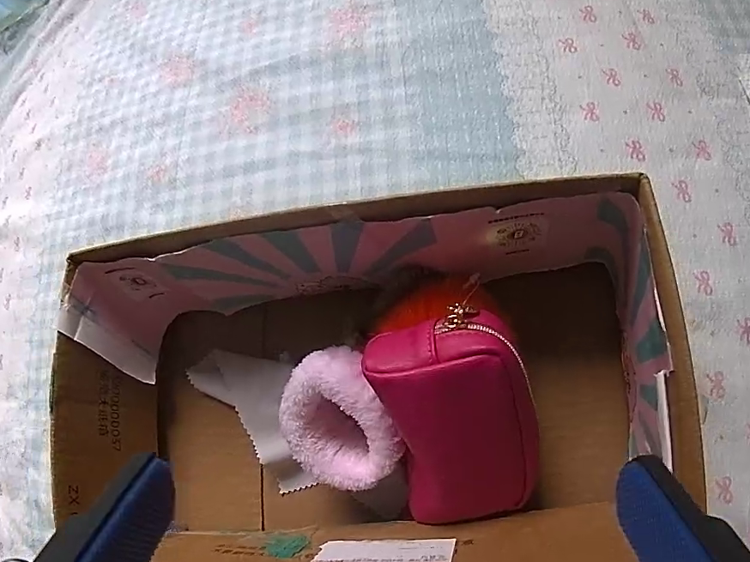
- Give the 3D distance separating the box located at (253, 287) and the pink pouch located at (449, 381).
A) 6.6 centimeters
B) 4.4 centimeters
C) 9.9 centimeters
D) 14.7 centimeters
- D
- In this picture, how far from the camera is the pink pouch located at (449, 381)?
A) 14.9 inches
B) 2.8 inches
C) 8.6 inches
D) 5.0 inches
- C
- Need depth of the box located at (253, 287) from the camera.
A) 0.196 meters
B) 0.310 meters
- B
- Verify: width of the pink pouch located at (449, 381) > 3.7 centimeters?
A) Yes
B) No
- A
